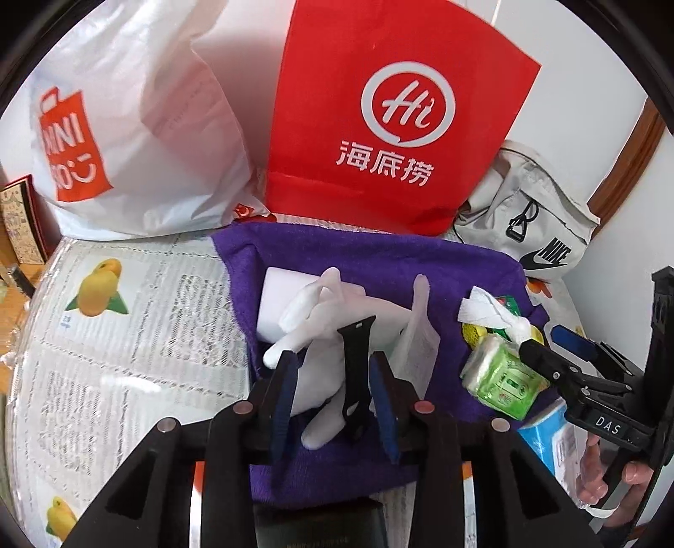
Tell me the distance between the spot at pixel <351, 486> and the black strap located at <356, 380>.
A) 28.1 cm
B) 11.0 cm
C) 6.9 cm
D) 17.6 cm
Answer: C
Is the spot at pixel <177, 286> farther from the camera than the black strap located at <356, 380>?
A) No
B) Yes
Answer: B
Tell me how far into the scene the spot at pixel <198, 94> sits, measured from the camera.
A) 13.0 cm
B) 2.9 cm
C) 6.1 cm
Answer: A
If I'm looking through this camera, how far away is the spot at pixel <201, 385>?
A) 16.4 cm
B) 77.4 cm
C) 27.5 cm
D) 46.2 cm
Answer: A
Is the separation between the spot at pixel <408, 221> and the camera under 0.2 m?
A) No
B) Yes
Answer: A
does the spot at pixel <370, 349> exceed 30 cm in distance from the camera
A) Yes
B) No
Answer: B
